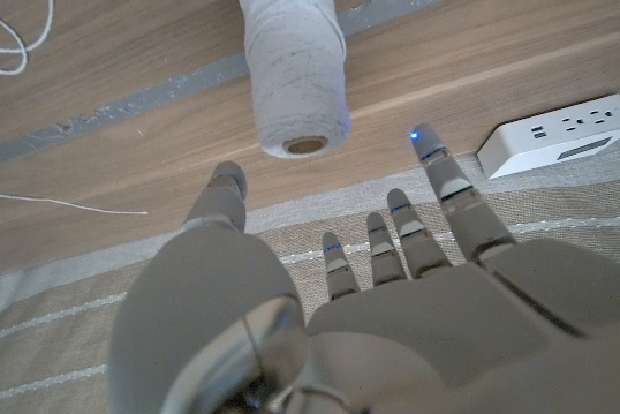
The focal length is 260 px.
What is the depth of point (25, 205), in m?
0.331
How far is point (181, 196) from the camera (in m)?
0.371
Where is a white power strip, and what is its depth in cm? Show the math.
Location: (558, 130)
Opposite edges: (549, 111), (563, 160)
Apparent size = √((563 - 549)² + (160 - 111)²) = 51 px
True size ≈ 6.6 cm
Distance from the camera = focal length × true size / apparent size = 260 × 6.6 / 51 = 33.6 cm
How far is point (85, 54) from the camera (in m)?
0.177
